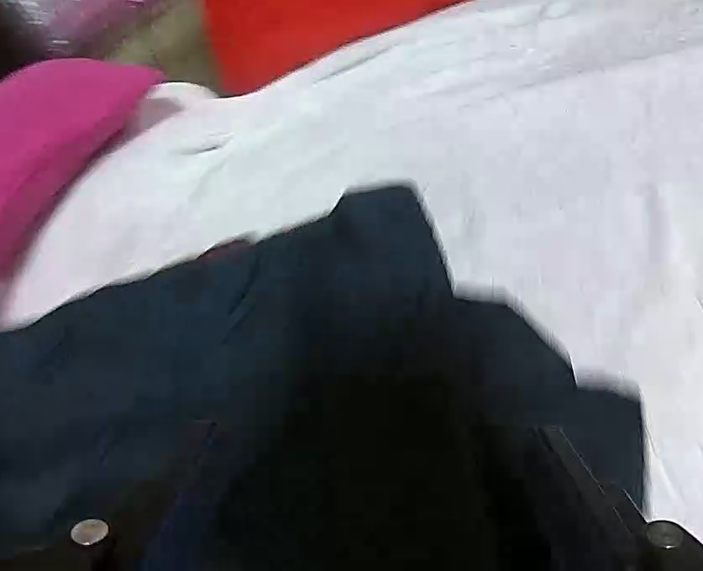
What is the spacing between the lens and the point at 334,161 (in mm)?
418

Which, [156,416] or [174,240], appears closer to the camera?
[156,416]

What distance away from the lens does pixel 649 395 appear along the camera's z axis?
207mm

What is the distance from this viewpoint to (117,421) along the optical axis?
0.776 feet

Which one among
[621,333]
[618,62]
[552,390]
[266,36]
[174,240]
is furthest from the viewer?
[266,36]

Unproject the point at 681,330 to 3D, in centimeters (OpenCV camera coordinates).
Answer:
(16.1, 2.2, 21.7)

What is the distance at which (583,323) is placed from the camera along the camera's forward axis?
24.3cm

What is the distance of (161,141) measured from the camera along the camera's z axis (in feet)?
1.74

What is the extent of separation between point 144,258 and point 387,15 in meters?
0.39

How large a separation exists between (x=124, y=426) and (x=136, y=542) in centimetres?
18.3

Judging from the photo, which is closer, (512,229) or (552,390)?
(552,390)

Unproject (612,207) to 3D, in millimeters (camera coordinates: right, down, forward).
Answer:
(152, -46, 274)

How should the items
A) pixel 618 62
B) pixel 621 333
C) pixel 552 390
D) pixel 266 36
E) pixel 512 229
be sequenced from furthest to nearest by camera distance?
pixel 266 36 > pixel 618 62 > pixel 512 229 > pixel 621 333 > pixel 552 390

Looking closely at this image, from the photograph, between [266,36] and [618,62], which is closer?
[618,62]

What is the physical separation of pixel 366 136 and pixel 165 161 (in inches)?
9.12

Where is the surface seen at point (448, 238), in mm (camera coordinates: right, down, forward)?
(60, -29, 314)

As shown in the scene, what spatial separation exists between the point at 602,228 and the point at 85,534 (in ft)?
0.93

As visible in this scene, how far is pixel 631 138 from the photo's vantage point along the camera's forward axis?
0.980 ft

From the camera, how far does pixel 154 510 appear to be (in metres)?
0.08

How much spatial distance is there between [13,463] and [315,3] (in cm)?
58.7

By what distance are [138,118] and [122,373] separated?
39.8 centimetres

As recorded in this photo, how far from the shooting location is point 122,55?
2.722ft

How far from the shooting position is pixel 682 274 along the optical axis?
0.23 m
